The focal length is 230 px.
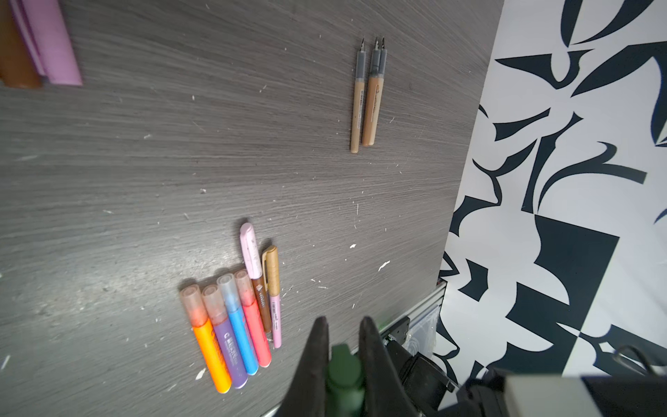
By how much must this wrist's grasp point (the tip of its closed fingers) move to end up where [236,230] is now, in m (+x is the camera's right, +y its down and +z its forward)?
(-0.106, -0.021, 0.141)

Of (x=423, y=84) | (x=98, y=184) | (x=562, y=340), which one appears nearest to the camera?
(x=98, y=184)

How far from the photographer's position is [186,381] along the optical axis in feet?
0.787

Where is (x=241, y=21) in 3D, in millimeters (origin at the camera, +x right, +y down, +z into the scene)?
(-84, -138, 194)

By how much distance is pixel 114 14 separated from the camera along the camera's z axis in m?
0.147

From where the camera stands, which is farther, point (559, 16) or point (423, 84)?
point (559, 16)

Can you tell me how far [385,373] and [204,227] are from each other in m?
0.205

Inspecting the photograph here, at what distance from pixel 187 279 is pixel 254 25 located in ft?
0.725

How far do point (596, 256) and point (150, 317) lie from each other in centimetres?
74.9

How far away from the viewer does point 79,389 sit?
18.3cm

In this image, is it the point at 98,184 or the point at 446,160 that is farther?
the point at 446,160

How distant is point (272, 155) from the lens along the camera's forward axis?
24.2 centimetres

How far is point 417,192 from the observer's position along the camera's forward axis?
467mm

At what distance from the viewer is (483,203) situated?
0.630 m

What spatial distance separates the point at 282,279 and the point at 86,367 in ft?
0.555

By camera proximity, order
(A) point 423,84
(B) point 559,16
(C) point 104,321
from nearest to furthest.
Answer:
(C) point 104,321 → (A) point 423,84 → (B) point 559,16

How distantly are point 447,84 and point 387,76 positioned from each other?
0.605 feet

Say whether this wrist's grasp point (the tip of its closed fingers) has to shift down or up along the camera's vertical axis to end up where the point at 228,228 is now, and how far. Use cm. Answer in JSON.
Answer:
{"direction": "up", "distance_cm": 2.4}

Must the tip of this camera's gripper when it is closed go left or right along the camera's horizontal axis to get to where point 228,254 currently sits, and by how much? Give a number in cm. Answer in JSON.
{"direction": "left", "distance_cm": 11.4}

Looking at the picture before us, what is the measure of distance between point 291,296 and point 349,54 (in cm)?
29.0

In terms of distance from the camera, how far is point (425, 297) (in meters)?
0.639

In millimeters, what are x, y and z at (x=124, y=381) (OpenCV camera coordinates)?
(-189, 148, 202)

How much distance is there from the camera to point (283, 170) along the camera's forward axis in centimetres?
25.4

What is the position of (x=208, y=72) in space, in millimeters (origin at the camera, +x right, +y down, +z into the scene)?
(-108, -96, 188)

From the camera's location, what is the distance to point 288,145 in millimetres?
250

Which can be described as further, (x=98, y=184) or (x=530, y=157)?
(x=530, y=157)

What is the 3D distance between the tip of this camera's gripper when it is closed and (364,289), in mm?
345
